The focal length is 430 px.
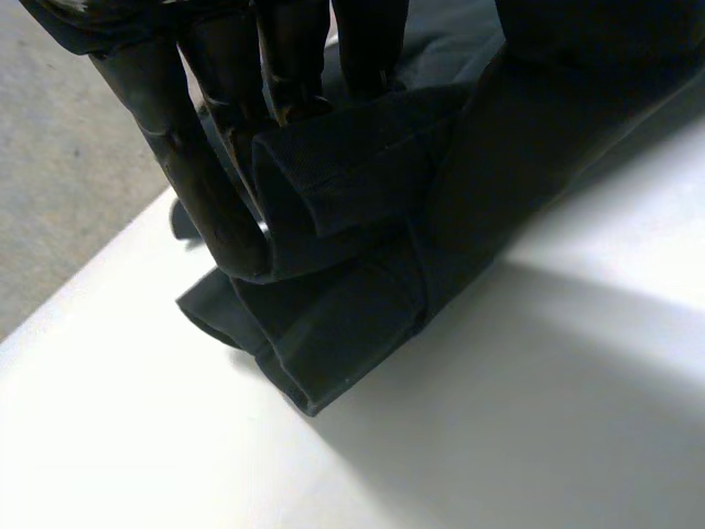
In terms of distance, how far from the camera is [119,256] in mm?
477

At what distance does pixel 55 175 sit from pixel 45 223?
0.196 feet

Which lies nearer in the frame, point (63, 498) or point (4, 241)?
point (63, 498)

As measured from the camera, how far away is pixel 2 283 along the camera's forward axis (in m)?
0.520

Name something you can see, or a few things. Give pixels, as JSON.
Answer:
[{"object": "dark cloth", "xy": [354, 265]}]

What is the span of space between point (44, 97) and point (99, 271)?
8.43 inches

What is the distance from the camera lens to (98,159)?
538 millimetres

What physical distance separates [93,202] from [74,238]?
5.2 centimetres

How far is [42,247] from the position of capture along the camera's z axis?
1.743 feet

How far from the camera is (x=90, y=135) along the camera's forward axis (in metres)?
0.527

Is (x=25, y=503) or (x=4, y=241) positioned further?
(x=4, y=241)

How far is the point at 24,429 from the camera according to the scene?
0.912 feet

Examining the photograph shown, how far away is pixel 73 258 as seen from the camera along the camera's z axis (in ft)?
1.806

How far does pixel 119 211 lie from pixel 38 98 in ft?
0.493

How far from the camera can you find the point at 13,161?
496 millimetres

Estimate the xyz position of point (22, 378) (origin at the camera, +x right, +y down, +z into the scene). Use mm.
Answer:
(-279, 93, 361)

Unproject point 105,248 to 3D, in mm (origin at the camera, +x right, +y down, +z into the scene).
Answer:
(-321, -25, 555)

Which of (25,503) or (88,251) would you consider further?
(88,251)
